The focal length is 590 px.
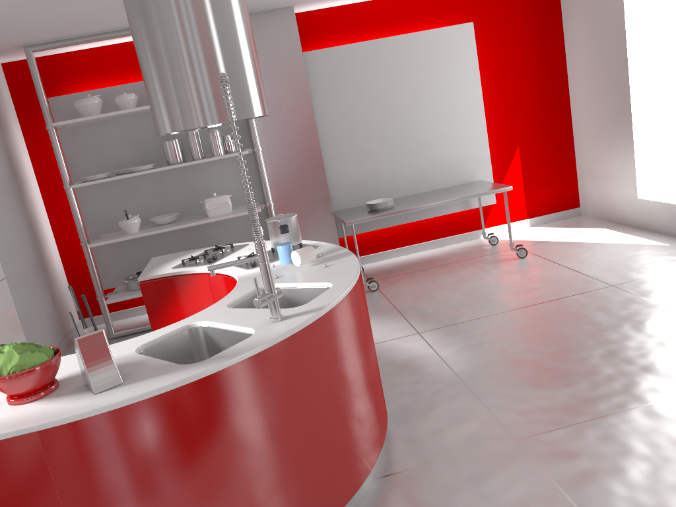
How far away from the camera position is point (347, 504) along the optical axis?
2393mm

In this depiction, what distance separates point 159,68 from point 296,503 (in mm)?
2194

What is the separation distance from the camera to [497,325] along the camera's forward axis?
13.2 feet

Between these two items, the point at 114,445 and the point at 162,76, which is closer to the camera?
the point at 114,445

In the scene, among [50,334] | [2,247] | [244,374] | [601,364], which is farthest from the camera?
[50,334]

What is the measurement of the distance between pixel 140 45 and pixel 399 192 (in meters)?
3.31

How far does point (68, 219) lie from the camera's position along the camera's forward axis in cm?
569

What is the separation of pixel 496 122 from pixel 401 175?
1.27 m

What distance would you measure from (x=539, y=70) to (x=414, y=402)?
440cm

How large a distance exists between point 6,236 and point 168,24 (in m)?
2.67

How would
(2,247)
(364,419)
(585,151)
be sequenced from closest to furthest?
1. (364,419)
2. (2,247)
3. (585,151)

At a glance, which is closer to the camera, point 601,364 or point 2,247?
point 601,364

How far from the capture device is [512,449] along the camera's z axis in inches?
103

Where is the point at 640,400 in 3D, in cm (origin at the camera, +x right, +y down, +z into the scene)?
(145, 70, 281)

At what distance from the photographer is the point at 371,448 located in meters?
2.53

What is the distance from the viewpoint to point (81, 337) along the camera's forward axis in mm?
1843

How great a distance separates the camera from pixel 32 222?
524 centimetres

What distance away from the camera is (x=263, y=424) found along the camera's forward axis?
2.00m

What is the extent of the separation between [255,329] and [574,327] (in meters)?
2.41

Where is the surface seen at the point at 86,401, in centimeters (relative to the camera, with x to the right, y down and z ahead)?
(-77, 45, 179)

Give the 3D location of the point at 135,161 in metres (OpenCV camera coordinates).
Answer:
(-1.87, -0.85, 5.40)

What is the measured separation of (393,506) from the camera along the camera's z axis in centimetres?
240

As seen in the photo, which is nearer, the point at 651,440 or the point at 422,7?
the point at 651,440
